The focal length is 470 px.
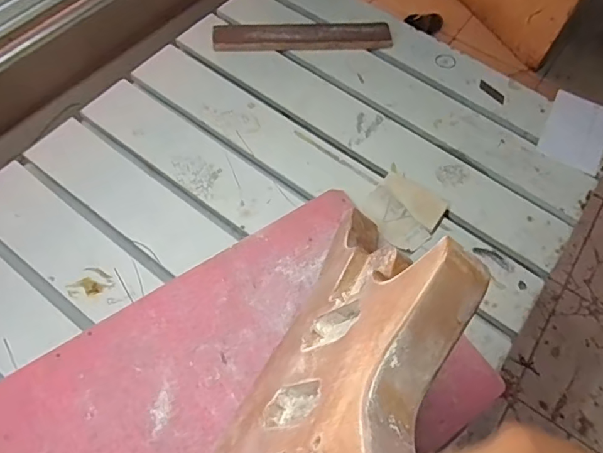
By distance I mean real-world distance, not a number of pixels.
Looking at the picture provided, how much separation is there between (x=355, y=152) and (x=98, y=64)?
1.934 ft

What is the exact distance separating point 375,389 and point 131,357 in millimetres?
345

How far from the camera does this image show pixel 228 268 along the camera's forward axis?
2.000ft

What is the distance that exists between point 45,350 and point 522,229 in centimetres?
63.5

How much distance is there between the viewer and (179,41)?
0.801m

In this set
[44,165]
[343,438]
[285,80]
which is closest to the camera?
[343,438]

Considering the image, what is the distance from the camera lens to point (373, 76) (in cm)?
78.3

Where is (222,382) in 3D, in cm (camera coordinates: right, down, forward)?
(-9.1, 17.8, 54.6)

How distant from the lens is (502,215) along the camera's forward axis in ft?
2.207

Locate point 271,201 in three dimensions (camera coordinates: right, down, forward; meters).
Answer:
(-0.042, -0.034, 0.666)

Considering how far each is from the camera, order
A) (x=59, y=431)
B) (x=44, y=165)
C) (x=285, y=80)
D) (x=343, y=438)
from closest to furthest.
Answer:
(x=343, y=438)
(x=59, y=431)
(x=44, y=165)
(x=285, y=80)

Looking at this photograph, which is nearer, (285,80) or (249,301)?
(249,301)

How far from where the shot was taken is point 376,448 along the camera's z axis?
10.80 inches

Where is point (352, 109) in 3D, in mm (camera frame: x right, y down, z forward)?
(82, -186, 754)

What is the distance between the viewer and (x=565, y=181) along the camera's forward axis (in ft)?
2.307

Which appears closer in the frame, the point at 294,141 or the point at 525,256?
the point at 525,256

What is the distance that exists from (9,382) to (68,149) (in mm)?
328

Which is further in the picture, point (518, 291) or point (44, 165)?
point (44, 165)

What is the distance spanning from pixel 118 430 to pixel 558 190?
662 mm

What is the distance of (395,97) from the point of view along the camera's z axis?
2.505 feet

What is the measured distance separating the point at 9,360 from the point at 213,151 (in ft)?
1.207

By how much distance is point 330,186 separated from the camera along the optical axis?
687 mm

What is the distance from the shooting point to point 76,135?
0.706m
